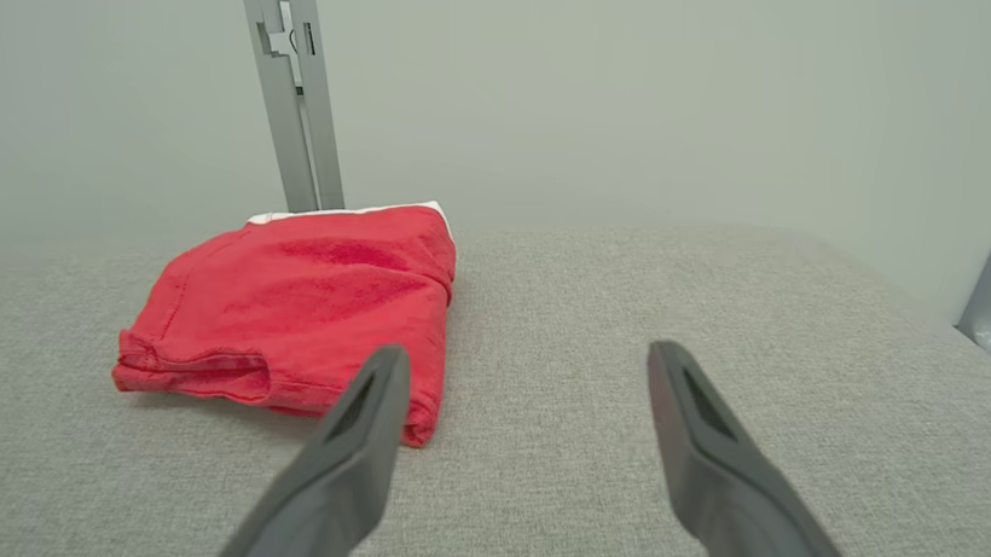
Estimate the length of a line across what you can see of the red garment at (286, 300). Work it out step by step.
True span: about 15.2 cm
Edges: (161, 277), (445, 331)
Span in the image = sqrt((445 - 161)^2 + (331 - 277)^2) = 289 px
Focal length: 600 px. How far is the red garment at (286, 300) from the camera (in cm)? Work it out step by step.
Depth = focal length * true span / span in the image = 600 * 15.2 / 289 = 31.6 cm
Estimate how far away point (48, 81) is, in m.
0.702
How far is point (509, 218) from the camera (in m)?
0.811
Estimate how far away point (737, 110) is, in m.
0.743
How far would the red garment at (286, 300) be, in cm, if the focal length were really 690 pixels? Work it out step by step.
Depth = focal length * true span / span in the image = 690 * 15.2 / 289 = 36.3 cm
